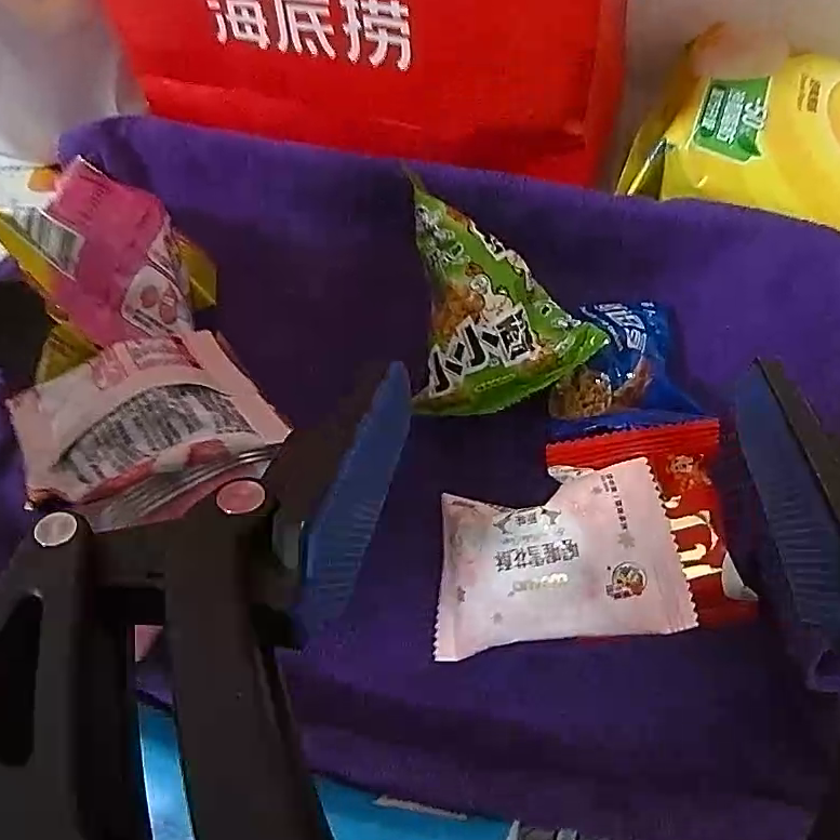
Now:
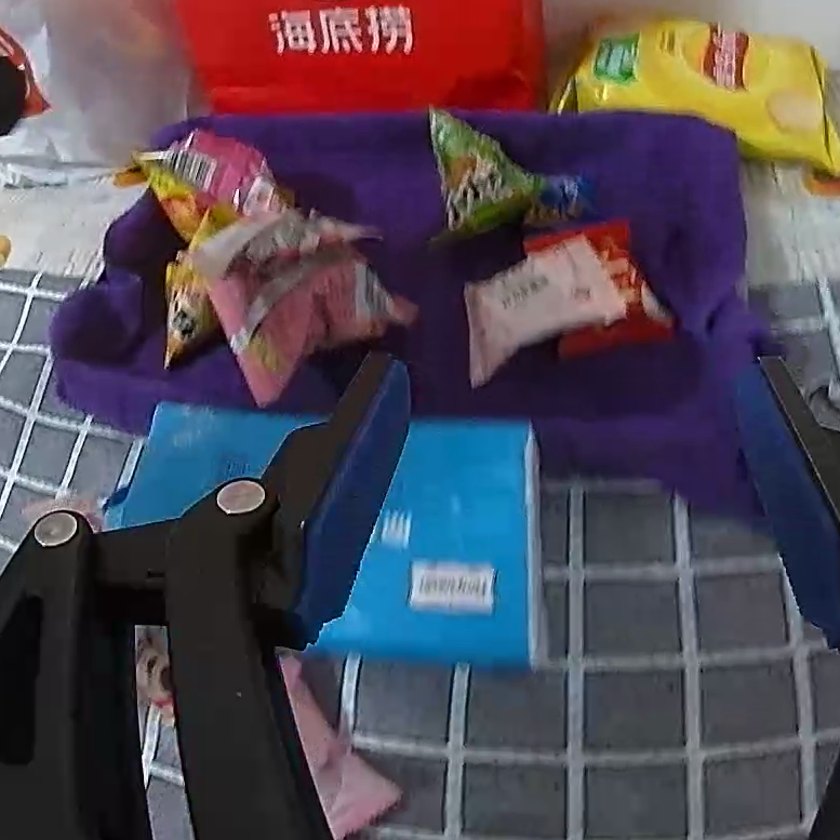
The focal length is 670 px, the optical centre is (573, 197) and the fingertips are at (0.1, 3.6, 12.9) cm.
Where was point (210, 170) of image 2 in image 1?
[76, 245]
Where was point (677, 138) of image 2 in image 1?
[815, 269]
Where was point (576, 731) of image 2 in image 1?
out of view
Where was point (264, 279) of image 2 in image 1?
[109, 489]
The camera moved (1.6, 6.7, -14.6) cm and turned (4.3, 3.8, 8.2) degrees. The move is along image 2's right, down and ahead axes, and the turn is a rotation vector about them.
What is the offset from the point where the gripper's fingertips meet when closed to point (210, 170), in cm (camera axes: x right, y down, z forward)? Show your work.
Same point in image 1: (76, 245)
Lens distortion: too large to triangulate
Depth by eye ≈ 30.7 cm
Right of the camera ≈ -18.6 cm
Down from the camera ≈ -1.4 cm
Offset = (right, down, depth) - fingertips = (-18.6, -1.4, 30.7) - (0.1, 3.6, 12.9) = (-18.7, -5.0, 17.8) cm
Between the fingers? no
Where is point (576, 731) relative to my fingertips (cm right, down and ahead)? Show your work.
Same point in image 1: out of view, so can't triangulate
Depth by eye ≈ 18.2 cm
Right of the camera ≈ 0.1 cm
Down from the camera ≈ 19.0 cm
Offset = (right, down, depth) - fingertips = (0.1, 19.0, 18.2) - (0.1, 3.6, 12.9) = (0.0, 15.4, 5.3) cm
Between the fingers? no
